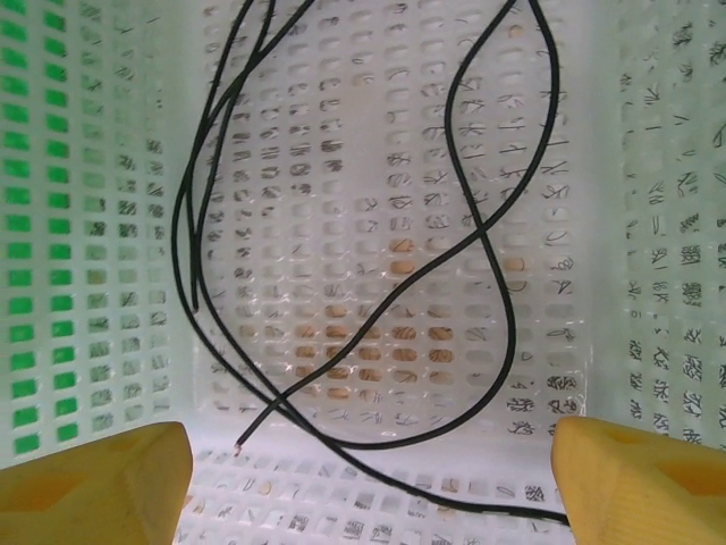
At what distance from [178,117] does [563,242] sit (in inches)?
7.50

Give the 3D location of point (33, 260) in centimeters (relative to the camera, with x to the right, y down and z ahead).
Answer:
(-12.9, -0.4, 16.9)

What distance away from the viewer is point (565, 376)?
17.4 cm

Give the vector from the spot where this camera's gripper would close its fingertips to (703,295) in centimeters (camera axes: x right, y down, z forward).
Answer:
(9.2, -2.9, 2.8)

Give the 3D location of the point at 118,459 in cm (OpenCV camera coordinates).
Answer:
(-4.2, 3.2, 7.4)

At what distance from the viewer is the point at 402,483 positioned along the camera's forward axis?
0.173 m

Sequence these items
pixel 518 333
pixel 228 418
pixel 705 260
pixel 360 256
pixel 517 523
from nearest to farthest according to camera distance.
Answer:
1. pixel 705 260
2. pixel 517 523
3. pixel 518 333
4. pixel 360 256
5. pixel 228 418

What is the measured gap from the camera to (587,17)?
16.7 centimetres

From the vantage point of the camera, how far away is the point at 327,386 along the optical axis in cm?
20.4

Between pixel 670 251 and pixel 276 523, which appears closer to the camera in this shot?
pixel 670 251

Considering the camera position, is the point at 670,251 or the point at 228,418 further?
the point at 228,418

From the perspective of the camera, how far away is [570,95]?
0.563 feet

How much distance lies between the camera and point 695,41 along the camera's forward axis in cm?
12.2

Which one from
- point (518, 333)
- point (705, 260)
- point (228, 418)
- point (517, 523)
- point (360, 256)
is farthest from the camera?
point (228, 418)

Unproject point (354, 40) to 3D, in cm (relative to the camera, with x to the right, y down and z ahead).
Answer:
(-0.5, -10.5, 19.9)

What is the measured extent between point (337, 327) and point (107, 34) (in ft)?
0.543

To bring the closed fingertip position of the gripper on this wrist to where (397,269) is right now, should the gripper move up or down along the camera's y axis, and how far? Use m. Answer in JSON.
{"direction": "up", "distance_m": 0.037}

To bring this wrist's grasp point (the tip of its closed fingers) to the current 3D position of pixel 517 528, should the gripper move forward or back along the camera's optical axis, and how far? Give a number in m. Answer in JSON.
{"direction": "forward", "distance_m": 0.056}

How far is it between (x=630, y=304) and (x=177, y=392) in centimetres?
20.3

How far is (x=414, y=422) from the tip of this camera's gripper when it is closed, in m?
0.105

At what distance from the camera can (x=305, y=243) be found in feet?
0.680

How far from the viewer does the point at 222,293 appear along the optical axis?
220 mm

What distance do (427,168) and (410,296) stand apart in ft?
0.182

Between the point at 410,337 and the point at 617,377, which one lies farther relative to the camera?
the point at 410,337

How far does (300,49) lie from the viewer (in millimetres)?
208

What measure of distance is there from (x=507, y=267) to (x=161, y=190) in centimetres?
16.6

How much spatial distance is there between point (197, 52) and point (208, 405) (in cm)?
18.0
